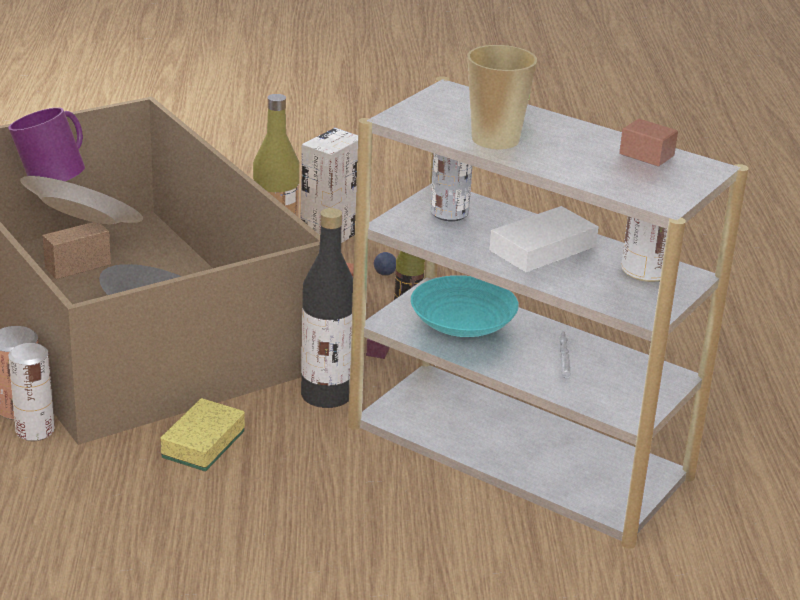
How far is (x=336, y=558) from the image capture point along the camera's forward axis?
200.1 centimetres

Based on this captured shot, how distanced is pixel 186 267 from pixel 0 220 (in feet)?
1.061

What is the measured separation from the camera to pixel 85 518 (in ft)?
6.717

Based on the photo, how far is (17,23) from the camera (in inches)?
140.78

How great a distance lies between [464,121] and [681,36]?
5.937 ft

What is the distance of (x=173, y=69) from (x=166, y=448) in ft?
4.666

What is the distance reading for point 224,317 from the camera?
2227mm

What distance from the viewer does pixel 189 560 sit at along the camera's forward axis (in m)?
1.984

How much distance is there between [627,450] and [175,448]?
2.072 feet

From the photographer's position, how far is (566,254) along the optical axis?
2042 mm

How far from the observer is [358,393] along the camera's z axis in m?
2.219

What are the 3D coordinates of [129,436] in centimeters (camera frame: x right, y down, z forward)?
(-38.1, 19.2, 220.9)

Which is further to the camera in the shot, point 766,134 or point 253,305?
point 766,134

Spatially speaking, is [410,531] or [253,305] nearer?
[410,531]

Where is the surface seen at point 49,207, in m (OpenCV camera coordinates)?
(-0.598, -0.158, 2.676)

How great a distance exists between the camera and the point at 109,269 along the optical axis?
2476mm
